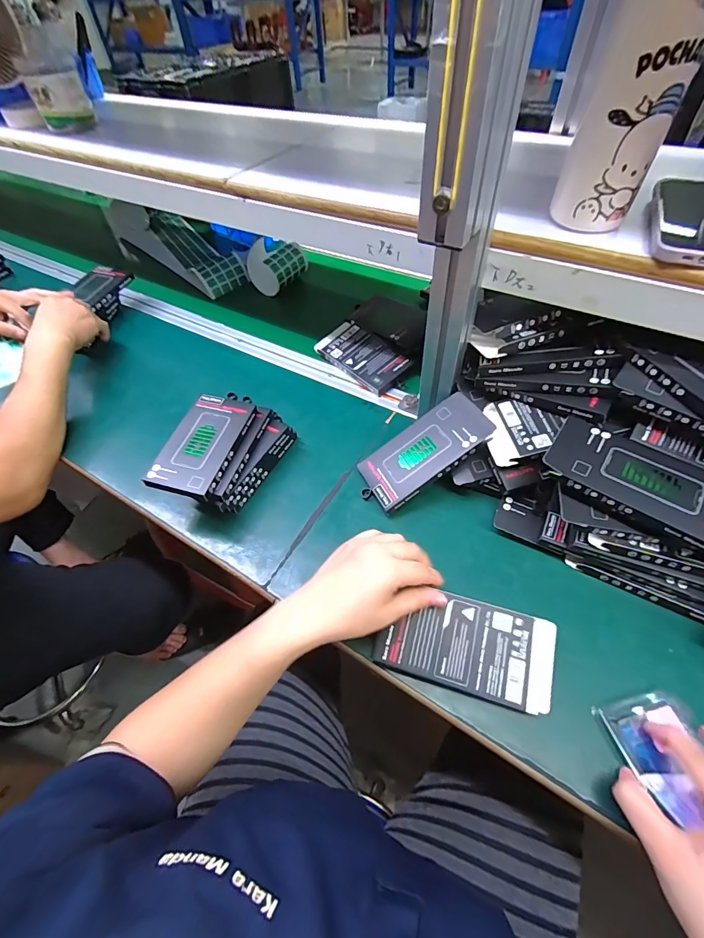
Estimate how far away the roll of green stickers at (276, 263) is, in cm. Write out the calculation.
Opposite edges: (251, 283), (298, 245)
Physical size ≈ 11.7 cm
Apparent size = sqrt((298 - 251)^2 + (283 - 245)^2) = 60 px
Focal length ≈ 390 px
Depth = focal length * physical size / apparent size = 390 * 11.7 / 60 = 76.0 cm
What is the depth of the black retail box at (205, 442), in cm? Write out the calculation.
Opposite edges: (232, 397), (174, 493)
Physical size ≈ 13.2 cm
Apparent size = sqrt((232 - 174)^2 + (493 - 397)^2) = 112 px
Depth = focal length * physical size / apparent size = 390 * 13.2 / 112 = 46.0 cm
